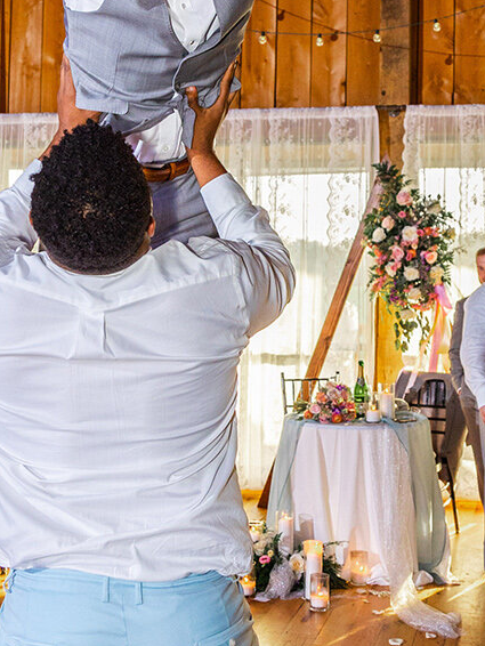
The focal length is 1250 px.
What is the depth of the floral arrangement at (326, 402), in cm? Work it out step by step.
Endpoints: (302, 414), (357, 413)
Physical span ≈ 27.6 cm
Span in the image = √((357 − 302)² + (414 − 413)²) = 55 px
Distance = focal length × physical span ÷ span in the image = 1250 × 27.6 ÷ 55 = 627.3 cm
